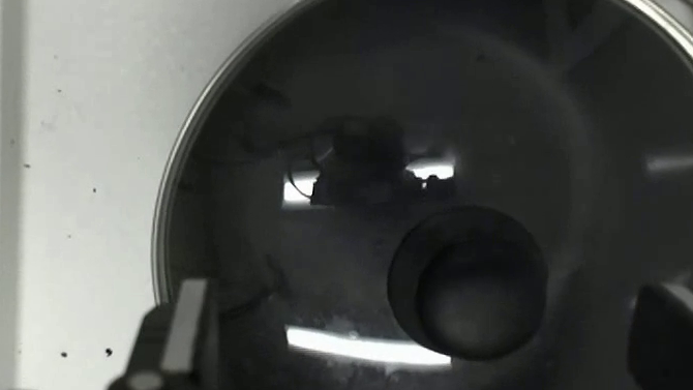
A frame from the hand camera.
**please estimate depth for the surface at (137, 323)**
approximately 0.438 m

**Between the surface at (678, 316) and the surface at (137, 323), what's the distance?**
approximately 0.347 m

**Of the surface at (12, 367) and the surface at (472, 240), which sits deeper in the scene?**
the surface at (12, 367)

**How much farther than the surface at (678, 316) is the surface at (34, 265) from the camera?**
approximately 0.276 m

